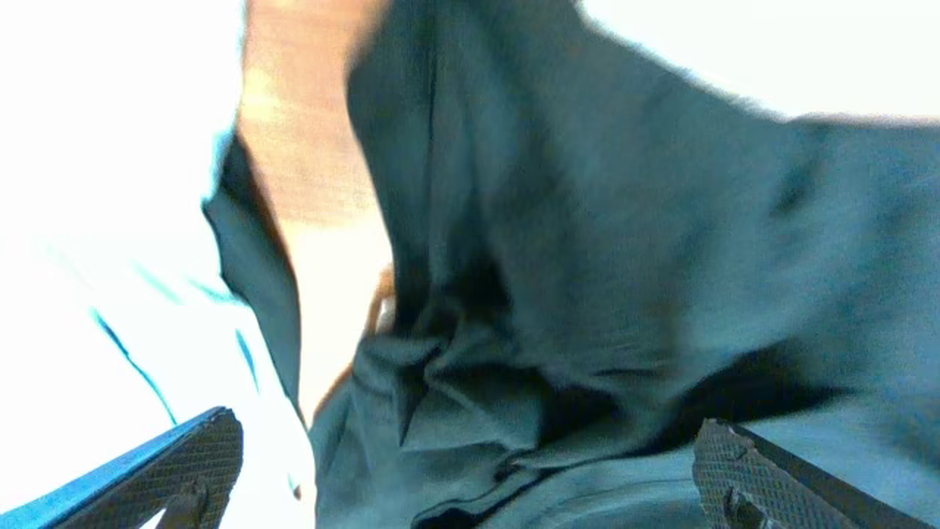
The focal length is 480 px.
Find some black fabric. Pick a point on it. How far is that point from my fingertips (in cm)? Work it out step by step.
Where the fingertips would meet: pixel (466, 435), depth ≈ 9.5 cm
Black fabric: pixel (259, 278), depth ≈ 18.4 cm
Forward = object depth − fingertip depth = 18.4 − 9.5 = 8.9 cm
Right of the fingertips ≈ -8.1 cm
Down from the fingertips ≈ -2.9 cm
Total distance = √(forward² + right² + down²) = √(8.9² + (-8.1)² + (-2.9)²) = 12.4 cm
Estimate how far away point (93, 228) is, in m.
0.154
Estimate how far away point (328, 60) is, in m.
0.148
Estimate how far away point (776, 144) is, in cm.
14.4
